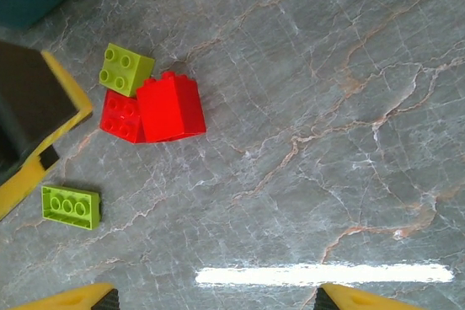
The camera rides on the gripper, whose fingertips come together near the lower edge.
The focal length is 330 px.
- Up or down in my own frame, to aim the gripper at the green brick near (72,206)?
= down
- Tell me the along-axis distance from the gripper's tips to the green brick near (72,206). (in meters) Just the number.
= 0.184
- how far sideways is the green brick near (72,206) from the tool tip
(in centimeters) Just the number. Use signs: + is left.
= +12.9
